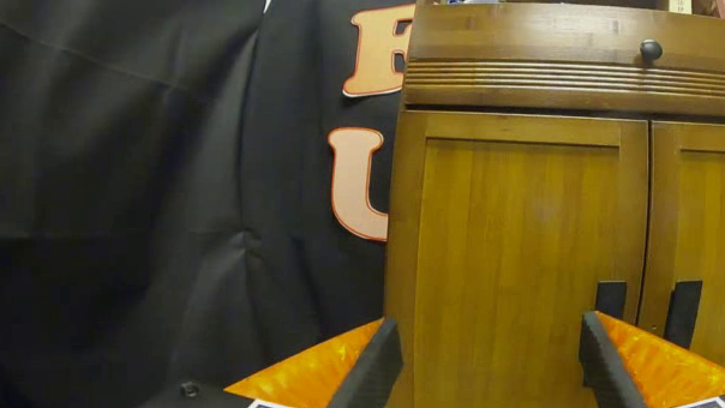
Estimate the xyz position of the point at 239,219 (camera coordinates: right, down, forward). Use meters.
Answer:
(-0.346, 0.056, 1.040)

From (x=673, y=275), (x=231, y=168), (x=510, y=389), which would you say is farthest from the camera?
(x=231, y=168)

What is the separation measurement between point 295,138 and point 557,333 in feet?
3.02

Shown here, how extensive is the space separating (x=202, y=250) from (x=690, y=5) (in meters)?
1.20

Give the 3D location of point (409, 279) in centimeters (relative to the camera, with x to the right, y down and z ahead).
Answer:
(4.9, 9.6, 42.4)

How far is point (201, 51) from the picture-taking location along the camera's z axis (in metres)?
0.90

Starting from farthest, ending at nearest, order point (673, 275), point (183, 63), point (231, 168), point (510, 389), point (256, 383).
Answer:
point (231, 168)
point (183, 63)
point (510, 389)
point (673, 275)
point (256, 383)

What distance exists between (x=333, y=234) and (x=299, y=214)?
0.422ft

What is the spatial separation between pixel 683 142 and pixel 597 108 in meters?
0.11

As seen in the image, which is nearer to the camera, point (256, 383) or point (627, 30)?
point (256, 383)

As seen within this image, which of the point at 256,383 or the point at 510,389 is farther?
the point at 510,389

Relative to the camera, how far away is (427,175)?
0.41 metres

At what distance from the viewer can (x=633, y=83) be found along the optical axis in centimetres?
31.4

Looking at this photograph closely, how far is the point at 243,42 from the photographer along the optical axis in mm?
1035

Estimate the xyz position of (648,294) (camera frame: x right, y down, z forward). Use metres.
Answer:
(0.293, 0.127, 0.321)

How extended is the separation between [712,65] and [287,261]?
1.11 meters

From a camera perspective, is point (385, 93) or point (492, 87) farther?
point (385, 93)

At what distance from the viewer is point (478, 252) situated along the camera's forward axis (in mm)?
396

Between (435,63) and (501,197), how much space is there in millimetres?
193

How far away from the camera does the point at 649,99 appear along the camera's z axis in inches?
12.07

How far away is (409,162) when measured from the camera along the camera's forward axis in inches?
16.53

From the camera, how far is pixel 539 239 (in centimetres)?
36.9

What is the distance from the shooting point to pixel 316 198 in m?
1.09
